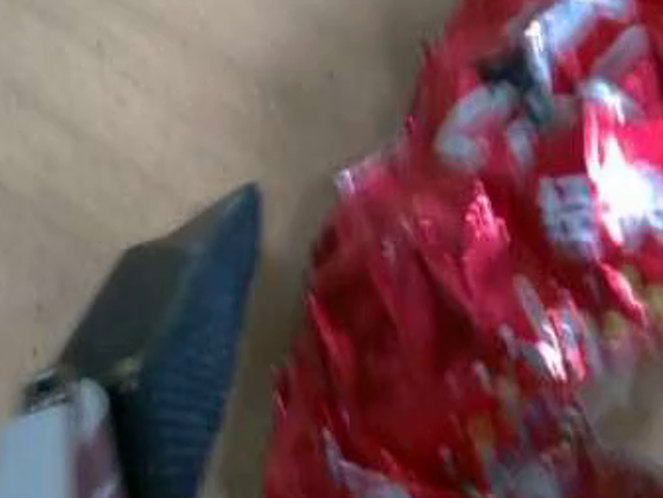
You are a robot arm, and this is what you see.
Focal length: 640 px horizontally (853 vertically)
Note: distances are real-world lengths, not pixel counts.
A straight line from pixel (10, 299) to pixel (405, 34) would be 9.5 cm long.
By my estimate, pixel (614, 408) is 11.8 cm from the camera.
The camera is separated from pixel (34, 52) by 15.2 cm.
